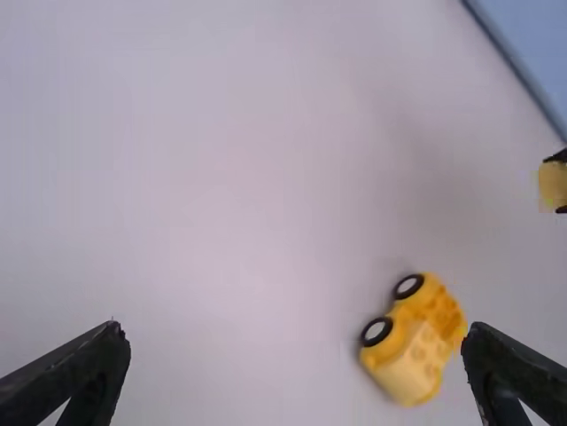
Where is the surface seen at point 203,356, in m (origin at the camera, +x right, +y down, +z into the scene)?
(-0.056, 0.089, 0.219)

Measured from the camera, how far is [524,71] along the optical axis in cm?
44.8

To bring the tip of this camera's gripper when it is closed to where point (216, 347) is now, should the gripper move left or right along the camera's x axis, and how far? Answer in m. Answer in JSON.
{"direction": "left", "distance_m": 0.049}

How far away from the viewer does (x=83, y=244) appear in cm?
20.8

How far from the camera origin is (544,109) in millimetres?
451

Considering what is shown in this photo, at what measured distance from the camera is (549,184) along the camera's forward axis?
0.245 meters

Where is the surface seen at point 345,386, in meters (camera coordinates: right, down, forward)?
(0.040, 0.124, 0.251)

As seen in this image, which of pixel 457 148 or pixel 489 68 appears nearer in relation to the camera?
pixel 457 148

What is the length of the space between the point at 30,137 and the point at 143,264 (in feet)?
0.341

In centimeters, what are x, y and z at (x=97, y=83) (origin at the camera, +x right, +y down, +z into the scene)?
(-13.2, -9.1, 23.5)

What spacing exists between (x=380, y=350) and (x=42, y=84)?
0.934 ft

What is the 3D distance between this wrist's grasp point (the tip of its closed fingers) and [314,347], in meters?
0.167

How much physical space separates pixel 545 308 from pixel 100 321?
1.343ft

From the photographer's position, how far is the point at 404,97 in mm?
352

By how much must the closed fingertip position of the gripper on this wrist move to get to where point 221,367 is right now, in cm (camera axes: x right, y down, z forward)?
(-4.5, 6.3, 12.7)

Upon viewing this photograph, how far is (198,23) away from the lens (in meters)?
0.278

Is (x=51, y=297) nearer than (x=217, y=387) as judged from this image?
Yes

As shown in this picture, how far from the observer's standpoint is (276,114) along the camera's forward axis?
28.5 cm

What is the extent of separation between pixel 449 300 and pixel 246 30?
0.283m

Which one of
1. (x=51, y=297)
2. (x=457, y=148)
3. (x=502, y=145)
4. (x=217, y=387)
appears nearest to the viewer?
(x=51, y=297)

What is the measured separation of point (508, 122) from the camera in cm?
41.3

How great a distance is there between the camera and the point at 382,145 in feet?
1.059

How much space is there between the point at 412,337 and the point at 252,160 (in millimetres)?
174

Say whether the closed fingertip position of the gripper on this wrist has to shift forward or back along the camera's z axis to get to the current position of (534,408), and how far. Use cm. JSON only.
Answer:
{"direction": "back", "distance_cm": 2.7}

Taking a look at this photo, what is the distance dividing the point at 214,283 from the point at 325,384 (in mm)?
107

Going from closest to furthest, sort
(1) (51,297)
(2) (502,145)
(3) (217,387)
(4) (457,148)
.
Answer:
(1) (51,297) < (3) (217,387) < (4) (457,148) < (2) (502,145)

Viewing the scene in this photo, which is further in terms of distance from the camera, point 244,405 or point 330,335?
point 330,335
